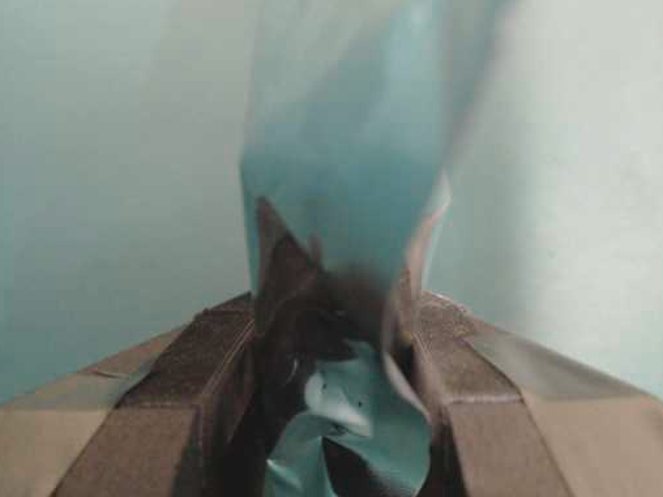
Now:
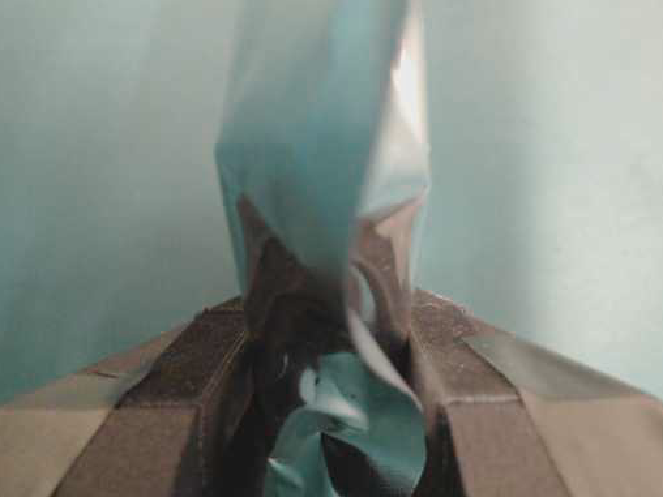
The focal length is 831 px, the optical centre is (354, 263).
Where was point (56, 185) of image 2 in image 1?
[51, 189]
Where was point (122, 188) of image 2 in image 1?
[116, 191]
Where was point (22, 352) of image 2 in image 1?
[16, 353]
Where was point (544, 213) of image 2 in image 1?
[538, 215]
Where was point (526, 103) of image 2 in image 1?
[518, 108]
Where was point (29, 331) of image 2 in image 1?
[23, 332]
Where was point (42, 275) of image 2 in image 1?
[36, 277]
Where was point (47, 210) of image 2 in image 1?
[42, 213]
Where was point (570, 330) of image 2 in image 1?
[565, 330]
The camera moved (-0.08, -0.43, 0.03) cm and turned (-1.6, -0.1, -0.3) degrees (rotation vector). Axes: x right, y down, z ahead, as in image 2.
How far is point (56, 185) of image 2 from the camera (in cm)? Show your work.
Match in image 1: (51, 189)
Lens distortion: small
Corrected for the turn = (51, 189) rotated by (1.6, 0.1, 0.3) degrees = (52, 164)
Parallax in y = 164 - 185 = -21 px
Pixels from centre = 164 - 263 = -99 px
Depth = (focal length * move down - pixels from centre * move ahead) / parallax = (831 * (-0.43) - (-99) * 0.03) / (-21) = (-357.33 - (-2.97)) / (-21) = -354.36 / (-21) = 16.9 cm
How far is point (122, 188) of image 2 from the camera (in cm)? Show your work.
Match in image 1: (116, 191)
Lens distortion: small
Corrected for the turn = (116, 191) rotated by (1.6, 0.1, 0.3) degrees = (117, 166)
Parallax in y = 166 - 188 = -22 px
Pixels from centre = 166 - 263 = -97 px
Depth = (focal length * move down - pixels from centre * move ahead) / parallax = (831 * (-0.43) - (-97) * 0.03) / (-22) = (-357.33 - (-2.91)) / (-22) = -354.42 / (-22) = 16.1 cm
